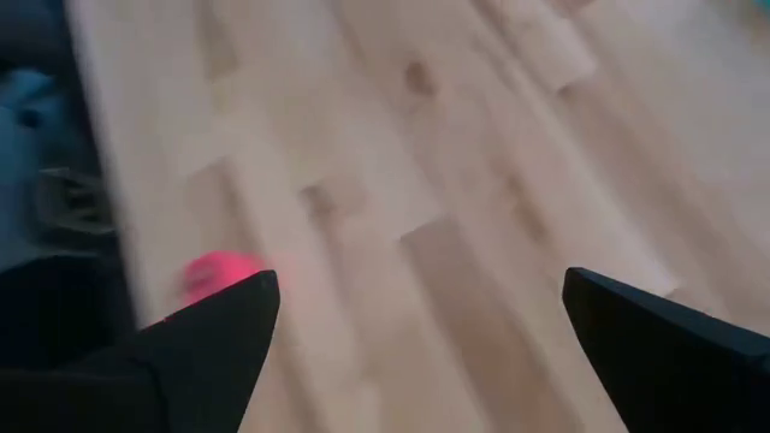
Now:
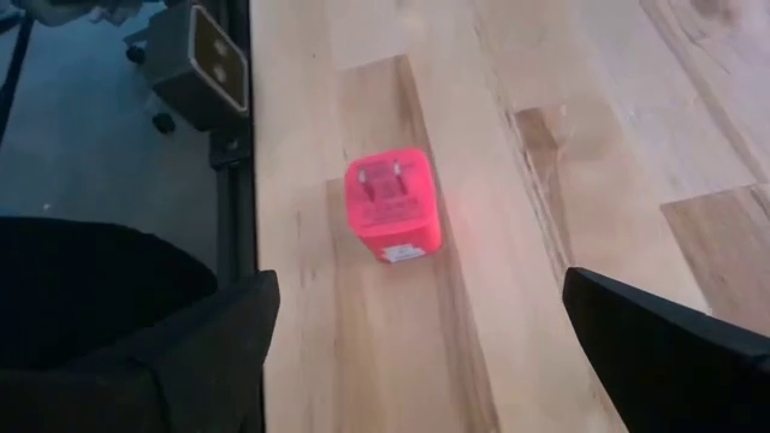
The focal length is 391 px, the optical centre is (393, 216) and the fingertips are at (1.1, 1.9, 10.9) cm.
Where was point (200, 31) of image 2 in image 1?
[54, 190]
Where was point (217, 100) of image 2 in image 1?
[82, 235]
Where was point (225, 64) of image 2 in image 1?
[83, 202]
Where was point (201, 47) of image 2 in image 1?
[59, 202]
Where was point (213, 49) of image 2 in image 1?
[69, 196]
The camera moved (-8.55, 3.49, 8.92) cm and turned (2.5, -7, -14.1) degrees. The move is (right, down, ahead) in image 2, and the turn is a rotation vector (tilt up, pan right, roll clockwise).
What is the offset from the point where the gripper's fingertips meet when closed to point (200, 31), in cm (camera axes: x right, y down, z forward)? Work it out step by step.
Match in image 1: (54, 190)
Lens distortion: small
With the camera's turn undone = (54, 190) rotated by (-2.5, 7, 14.1) degrees = (144, 140)
Shift in y = 140 - 31 = 109 px
Pixels from centre = 140 - 216 = -76 px
Depth = (focal length * move down - pixels from centre * move ahead) / shift = (391 * 3.49 - (-76) * 8.92) / 109 = (1364.59 - (-677.92)) / 109 = 2042.51 / 109 = 18.7 cm
Right of the camera ≈ -9.4 cm
Down from the camera ≈ -8.9 cm
From the fingertips = (right, down, depth) - fingertips = (-9.4, -8.9, 18.7) - (1.1, 1.9, 10.9) = (-10.5, -10.8, 7.8) cm
Between the fingers? no
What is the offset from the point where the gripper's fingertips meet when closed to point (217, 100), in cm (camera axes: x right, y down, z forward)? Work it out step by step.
Match in image 1: (82, 235)
Lens distortion: small
With the camera's turn undone = (82, 235) rotated by (-2.5, 7, 14.1) degrees = (156, 185)
Shift in y = 185 - 100 = 85 px
Pixels from centre = 185 - 216 = -31 px
Depth = (focal length * move down - pixels from centre * move ahead) / shift = (391 * 3.49 - (-31) * 8.92) / 85 = (1364.59 - (-276.52)) / 85 = 1641.11 / 85 = 19.3 cm
Right of the camera = (x - centre x) * depth / focal length = (217 - 393) * 19.3 / 391 = -8.7 cm
Down from the camera = (y - centre y) * depth / focal length = (100 - 216) * 19.3 / 391 = -5.7 cm
From the fingertips = (right, down, depth) - fingertips = (-8.7, -5.7, 19.3) - (1.1, 1.9, 10.9) = (-9.8, -7.6, 8.4) cm
Between the fingers? no
